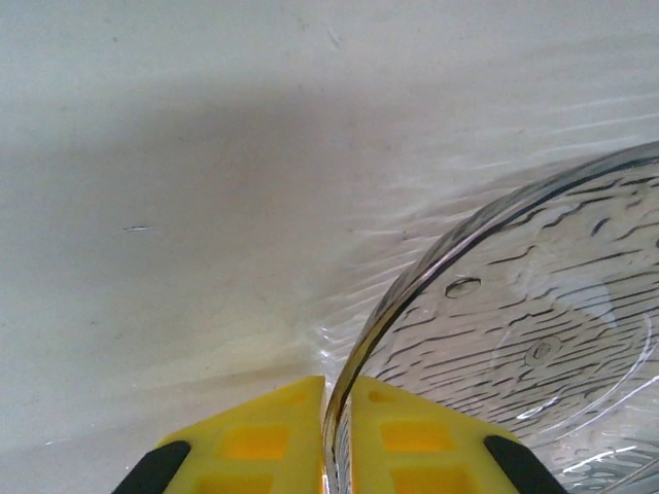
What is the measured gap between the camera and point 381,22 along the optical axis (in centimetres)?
6.1

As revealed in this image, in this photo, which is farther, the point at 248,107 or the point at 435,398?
the point at 435,398

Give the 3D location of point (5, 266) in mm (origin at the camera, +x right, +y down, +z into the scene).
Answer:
(-53, 3, 65)

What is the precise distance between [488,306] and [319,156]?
0.203 feet

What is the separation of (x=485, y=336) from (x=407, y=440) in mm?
48

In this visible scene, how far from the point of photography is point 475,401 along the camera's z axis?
127 millimetres

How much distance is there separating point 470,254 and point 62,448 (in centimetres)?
10.2

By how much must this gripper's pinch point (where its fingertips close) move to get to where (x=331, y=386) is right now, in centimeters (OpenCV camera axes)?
(-0.1, 0.1, 1.0)

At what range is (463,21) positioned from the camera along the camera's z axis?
6.4 cm

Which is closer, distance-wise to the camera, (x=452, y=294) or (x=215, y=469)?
(x=215, y=469)

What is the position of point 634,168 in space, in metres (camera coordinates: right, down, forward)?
(0.070, -0.018, 0.092)

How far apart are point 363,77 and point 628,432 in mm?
187

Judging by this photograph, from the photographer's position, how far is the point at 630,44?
0.074 meters

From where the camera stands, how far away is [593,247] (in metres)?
0.102

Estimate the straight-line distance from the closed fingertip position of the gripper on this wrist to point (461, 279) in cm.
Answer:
4.0

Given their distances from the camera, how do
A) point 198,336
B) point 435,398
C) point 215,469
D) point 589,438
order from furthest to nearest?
point 589,438
point 435,398
point 198,336
point 215,469

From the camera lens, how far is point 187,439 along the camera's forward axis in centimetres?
6.4

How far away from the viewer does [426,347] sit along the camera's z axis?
0.105 meters

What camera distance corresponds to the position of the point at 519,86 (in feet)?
0.239

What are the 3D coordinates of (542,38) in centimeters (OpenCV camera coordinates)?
(3.7, -3.6, 6.9)

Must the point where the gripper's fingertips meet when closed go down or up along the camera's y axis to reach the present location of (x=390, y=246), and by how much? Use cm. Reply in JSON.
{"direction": "up", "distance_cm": 3.5}

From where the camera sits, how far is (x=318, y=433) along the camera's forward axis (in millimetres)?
66

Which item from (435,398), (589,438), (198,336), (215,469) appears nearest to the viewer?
(215,469)

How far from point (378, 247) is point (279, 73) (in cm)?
3.9

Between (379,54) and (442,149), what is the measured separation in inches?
0.85

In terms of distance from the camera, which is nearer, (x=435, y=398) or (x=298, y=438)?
(x=298, y=438)

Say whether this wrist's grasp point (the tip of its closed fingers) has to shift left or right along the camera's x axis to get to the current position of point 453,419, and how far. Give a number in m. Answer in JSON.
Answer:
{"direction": "right", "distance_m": 0.020}
